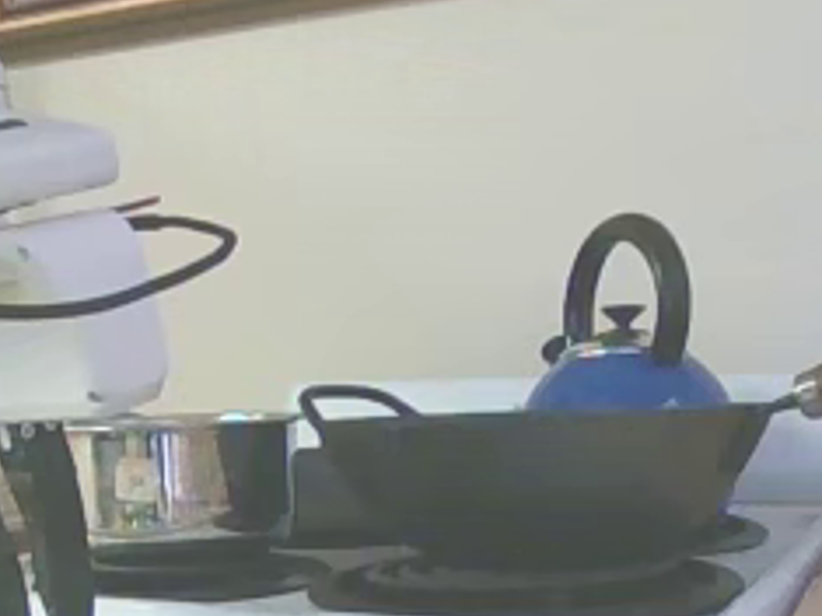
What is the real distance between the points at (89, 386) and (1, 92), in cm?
12.8
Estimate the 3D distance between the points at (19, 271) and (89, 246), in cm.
2.8
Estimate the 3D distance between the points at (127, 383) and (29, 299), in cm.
4.9
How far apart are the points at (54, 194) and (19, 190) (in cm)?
1.5
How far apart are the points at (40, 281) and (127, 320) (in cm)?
3.4
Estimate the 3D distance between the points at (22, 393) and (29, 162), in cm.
8.7
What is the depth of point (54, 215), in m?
0.496
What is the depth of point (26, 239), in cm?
48.5
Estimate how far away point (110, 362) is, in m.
0.495
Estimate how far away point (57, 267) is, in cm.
48.4
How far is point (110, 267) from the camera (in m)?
0.500
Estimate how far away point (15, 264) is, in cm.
50.1
